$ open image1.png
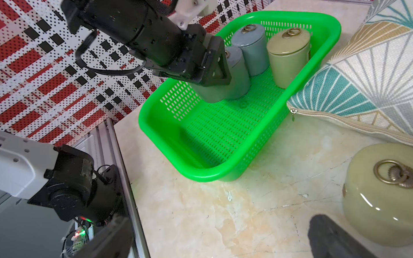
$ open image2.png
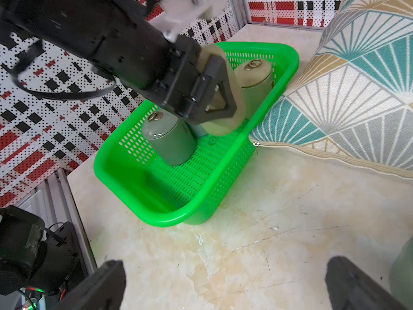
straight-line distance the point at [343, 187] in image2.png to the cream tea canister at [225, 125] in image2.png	20 centimeters
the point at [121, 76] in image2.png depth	20 centimeters
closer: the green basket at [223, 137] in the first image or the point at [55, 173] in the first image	the point at [55, 173] in the first image
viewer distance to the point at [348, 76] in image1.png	21 centimeters
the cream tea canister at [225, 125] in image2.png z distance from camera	29 centimeters
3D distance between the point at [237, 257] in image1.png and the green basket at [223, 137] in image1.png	20 centimeters
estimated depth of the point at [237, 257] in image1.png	27 centimeters
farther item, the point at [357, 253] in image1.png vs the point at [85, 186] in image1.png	the point at [85, 186] in image1.png
